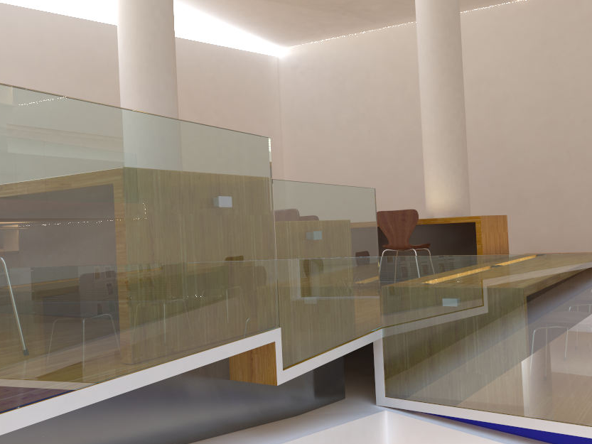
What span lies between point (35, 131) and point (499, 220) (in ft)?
15.3

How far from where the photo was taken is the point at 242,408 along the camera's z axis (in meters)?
2.70

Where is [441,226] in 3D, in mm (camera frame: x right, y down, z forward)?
(1392, 48, 6036)

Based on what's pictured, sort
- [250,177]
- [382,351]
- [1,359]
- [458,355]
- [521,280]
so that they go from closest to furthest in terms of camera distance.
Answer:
[1,359] → [250,177] → [521,280] → [458,355] → [382,351]

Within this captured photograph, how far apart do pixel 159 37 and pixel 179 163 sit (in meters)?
2.92

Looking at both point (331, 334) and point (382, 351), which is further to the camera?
point (382, 351)

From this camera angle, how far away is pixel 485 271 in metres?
3.10

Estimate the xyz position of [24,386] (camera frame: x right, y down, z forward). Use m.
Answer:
(-0.65, 0.39, 1.50)

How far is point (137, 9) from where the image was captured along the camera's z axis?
4592 millimetres

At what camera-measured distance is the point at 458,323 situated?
10.5 ft

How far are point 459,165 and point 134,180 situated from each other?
4.72 metres

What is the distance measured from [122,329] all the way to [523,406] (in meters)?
2.06

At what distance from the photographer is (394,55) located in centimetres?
823

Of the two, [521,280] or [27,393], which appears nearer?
[27,393]

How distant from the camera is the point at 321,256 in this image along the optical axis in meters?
2.89

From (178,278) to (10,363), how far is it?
0.63 m

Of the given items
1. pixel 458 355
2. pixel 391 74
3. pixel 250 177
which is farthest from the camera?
pixel 391 74

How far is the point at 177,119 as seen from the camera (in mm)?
2040

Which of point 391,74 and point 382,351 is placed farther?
point 391,74

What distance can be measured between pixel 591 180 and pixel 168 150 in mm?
6168

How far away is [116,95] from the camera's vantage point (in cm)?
670

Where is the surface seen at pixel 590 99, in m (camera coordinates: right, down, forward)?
(3.23, -1.34, 6.95)

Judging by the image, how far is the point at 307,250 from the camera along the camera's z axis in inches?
109
